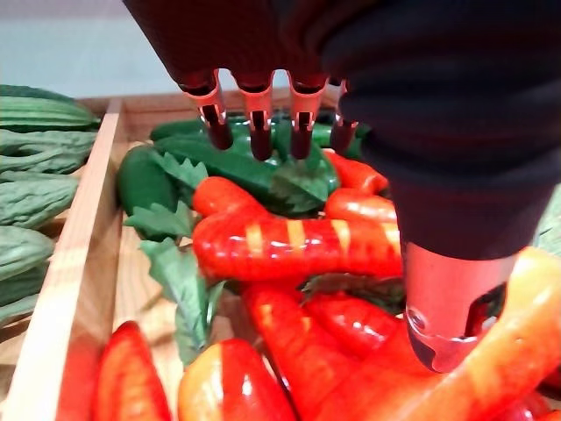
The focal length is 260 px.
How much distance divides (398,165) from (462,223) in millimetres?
20

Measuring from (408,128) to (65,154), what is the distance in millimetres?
327

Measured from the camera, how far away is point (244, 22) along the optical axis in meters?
0.071

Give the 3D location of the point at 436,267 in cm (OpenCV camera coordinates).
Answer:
(4.0, 1.3, 7.1)

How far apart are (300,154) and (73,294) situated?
14.7 cm

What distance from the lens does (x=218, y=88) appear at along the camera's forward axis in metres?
0.124

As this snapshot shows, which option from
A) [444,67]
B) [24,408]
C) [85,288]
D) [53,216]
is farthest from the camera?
[53,216]

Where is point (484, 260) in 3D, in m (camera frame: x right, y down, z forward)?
(0.048, 0.010, 0.065)

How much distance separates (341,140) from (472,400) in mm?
134

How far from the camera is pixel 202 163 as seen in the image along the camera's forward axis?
248 mm

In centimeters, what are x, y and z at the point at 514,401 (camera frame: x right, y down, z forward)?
(8.1, 6.6, 9.4)

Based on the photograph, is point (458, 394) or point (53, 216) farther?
point (53, 216)

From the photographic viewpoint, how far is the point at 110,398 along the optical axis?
0.111 m

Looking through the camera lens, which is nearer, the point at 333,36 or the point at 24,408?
the point at 333,36

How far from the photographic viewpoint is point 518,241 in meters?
0.062

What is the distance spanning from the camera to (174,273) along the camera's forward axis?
0.152m

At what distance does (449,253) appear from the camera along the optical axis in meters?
0.068

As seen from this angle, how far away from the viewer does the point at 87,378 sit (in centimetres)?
11.6

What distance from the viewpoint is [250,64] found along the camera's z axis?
8.7 centimetres

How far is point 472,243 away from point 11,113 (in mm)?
422

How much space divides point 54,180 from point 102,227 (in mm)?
71

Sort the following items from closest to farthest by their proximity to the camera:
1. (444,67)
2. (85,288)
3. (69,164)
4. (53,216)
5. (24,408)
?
1. (444,67)
2. (24,408)
3. (85,288)
4. (53,216)
5. (69,164)
